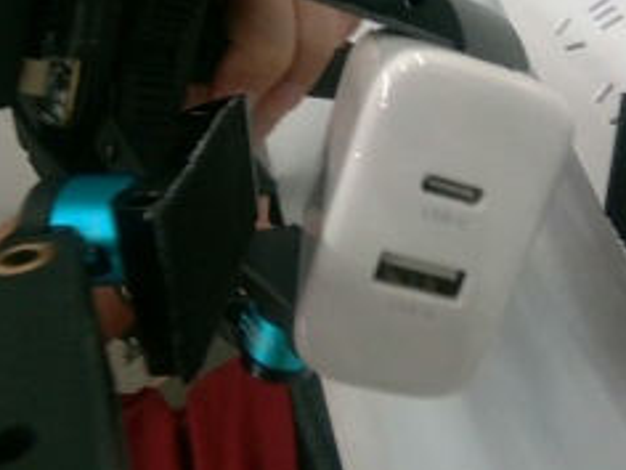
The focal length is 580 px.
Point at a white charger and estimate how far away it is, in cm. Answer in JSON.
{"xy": [446, 147], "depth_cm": 7.2}
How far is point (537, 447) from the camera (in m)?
0.164
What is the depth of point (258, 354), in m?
0.111
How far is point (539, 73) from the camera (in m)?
0.209
